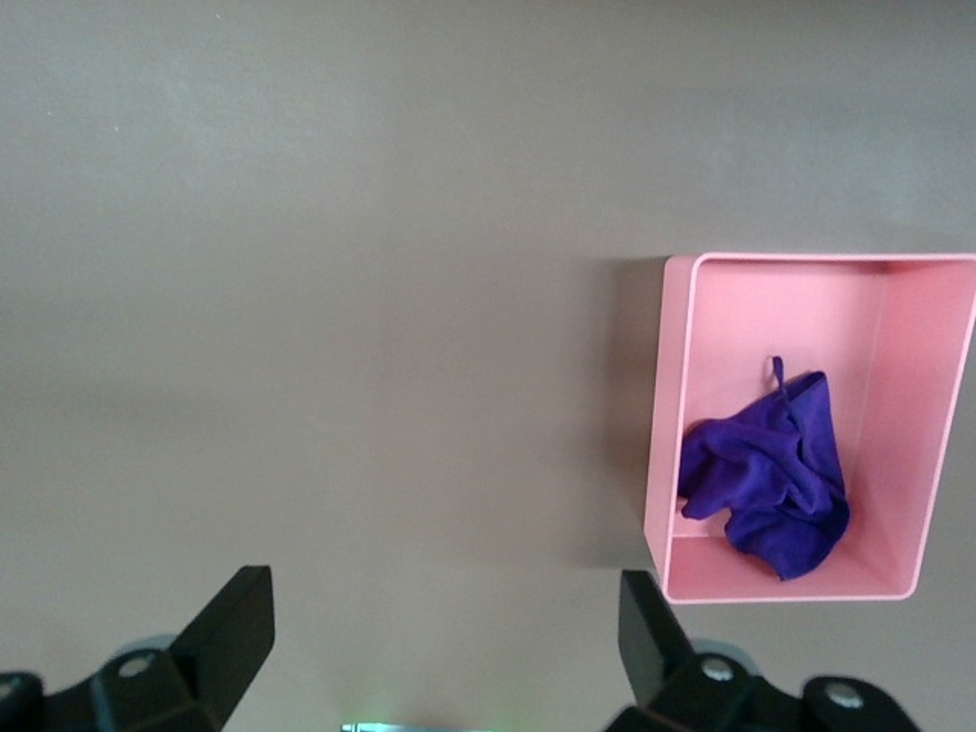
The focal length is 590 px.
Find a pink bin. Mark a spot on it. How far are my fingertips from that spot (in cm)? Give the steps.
Where the fingertips would meet: pixel (453, 583), depth ≈ 16.4 cm
Pink bin: pixel (882, 324), depth ≈ 58.4 cm
Ahead = object depth - fingertip depth = 58.4 - 16.4 = 42.0 cm
Right of the fingertips ≈ 40.0 cm
Down from the fingertips ≈ -10.4 cm
Total distance = sqrt(ahead^2 + right^2 + down^2) = sqrt(42.0^2 + 40.0^2 + (-10.4)^2) = 58.9 cm
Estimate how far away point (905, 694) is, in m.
0.702
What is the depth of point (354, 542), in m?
0.633
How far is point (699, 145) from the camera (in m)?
0.539
